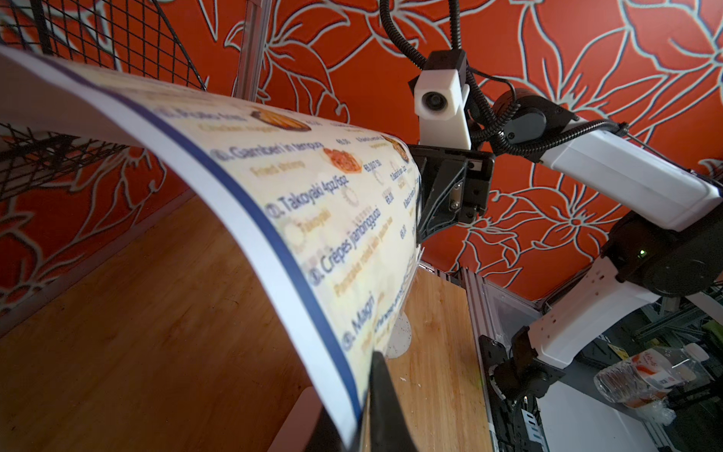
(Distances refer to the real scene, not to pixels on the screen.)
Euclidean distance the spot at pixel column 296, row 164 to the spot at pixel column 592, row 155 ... 37.0 centimeters.
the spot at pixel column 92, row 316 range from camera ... 35.5 centimeters.
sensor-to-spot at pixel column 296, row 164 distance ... 7.6 centimeters.
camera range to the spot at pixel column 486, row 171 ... 26.4 centimeters.
